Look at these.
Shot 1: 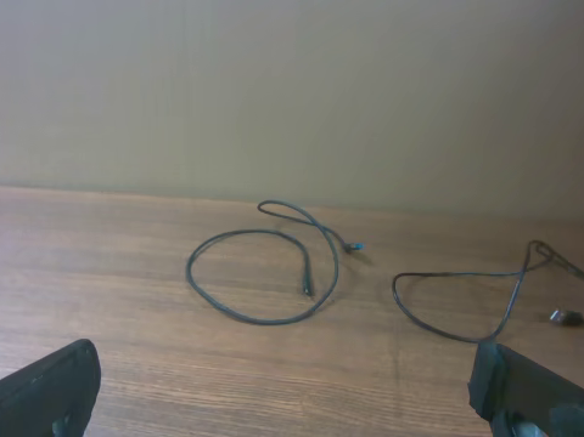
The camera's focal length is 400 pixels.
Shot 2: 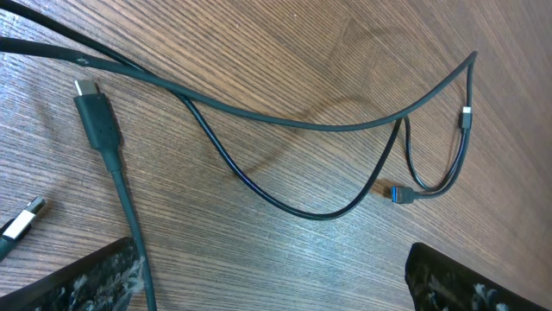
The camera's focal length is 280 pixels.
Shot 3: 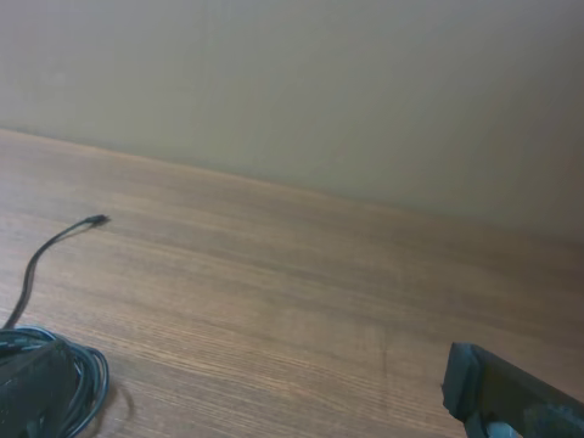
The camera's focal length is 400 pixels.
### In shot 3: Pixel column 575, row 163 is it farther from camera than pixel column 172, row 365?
yep

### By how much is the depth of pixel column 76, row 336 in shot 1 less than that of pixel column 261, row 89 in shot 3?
216 millimetres

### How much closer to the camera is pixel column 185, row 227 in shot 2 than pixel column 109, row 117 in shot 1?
464 millimetres

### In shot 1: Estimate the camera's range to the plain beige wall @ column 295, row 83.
569 millimetres

